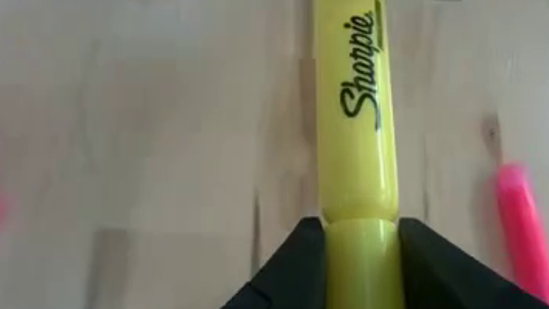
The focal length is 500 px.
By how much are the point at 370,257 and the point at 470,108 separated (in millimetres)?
108

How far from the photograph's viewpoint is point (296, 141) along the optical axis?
161mm

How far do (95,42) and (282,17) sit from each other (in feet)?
0.201

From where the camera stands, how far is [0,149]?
0.477 feet

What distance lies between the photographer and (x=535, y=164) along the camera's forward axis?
17.5 cm

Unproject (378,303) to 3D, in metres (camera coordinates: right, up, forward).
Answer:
(0.018, -0.026, 0.087)

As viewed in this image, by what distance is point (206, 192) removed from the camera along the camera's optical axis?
0.495 ft

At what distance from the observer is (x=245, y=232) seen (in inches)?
5.86

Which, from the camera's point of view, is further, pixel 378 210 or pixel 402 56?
pixel 402 56

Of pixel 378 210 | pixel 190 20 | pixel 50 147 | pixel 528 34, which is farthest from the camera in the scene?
pixel 528 34

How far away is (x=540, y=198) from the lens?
17.0 cm

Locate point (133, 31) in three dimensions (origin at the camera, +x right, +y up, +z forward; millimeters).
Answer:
(-44, 39, 165)

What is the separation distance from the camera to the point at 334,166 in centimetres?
10.1

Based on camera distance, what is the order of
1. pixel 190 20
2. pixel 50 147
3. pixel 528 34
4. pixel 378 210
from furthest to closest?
1. pixel 528 34
2. pixel 190 20
3. pixel 50 147
4. pixel 378 210

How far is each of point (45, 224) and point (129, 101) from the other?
0.139 ft

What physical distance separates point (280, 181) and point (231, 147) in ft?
0.060

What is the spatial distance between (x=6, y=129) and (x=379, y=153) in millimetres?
107

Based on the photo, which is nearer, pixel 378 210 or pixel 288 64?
pixel 378 210

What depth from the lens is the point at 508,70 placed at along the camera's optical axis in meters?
0.187

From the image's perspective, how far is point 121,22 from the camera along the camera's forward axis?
16.5cm

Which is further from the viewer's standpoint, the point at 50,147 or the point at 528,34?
the point at 528,34

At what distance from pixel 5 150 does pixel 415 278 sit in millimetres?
117

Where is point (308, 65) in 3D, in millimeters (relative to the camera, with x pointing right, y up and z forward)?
(12, 30, 172)
